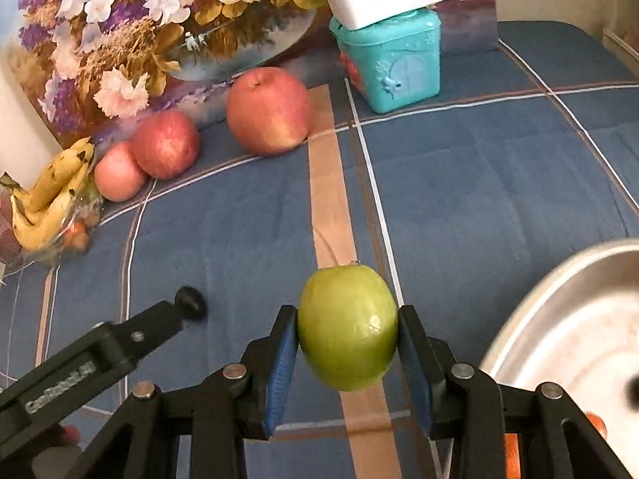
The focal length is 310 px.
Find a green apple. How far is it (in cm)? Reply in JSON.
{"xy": [347, 305], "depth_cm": 10.1}
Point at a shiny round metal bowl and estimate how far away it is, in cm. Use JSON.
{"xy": [580, 325], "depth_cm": 13.8}
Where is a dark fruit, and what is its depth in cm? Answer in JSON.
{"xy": [191, 303], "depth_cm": 19.4}
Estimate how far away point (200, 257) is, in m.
0.23
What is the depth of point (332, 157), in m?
0.24
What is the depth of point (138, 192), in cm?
30.0
